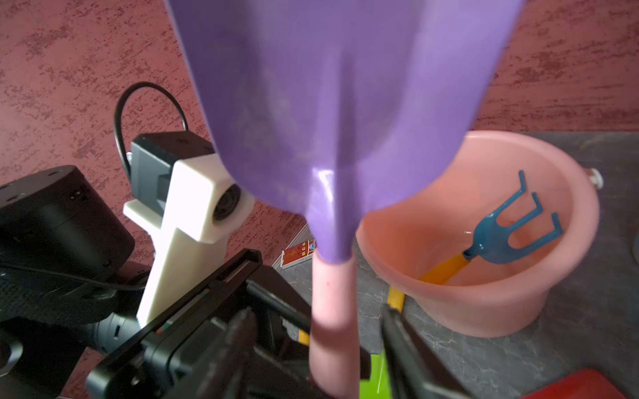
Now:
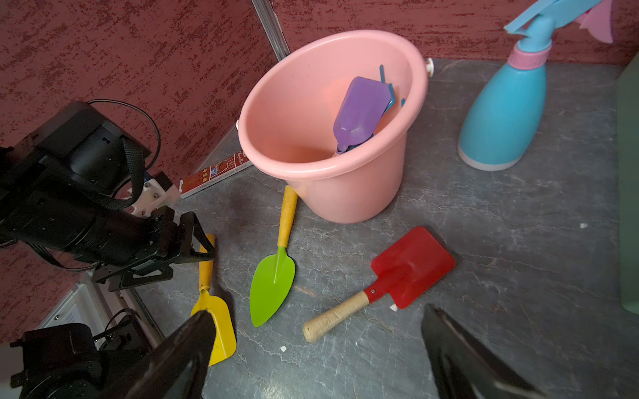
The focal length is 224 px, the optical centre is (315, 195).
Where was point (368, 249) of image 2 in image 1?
[505, 381]
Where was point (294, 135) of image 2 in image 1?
[400, 228]
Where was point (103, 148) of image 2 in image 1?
moved
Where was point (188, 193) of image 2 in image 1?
[288, 265]
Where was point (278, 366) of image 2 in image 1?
out of view
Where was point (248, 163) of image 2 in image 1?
hidden
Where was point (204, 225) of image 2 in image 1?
[302, 301]
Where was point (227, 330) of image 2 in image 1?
out of view
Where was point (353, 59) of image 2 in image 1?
[469, 157]
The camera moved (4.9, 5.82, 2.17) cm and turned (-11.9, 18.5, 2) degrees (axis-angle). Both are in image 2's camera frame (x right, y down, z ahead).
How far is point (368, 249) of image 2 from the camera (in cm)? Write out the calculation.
Match in image 1: (505, 381)
Lens distortion: small, but non-square pixels can throw off triangulation
Estimated depth ≈ 33.6 cm
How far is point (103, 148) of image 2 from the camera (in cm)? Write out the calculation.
Match in image 1: it moved, so can't triangulate
Estimated depth ≈ 21.5 cm
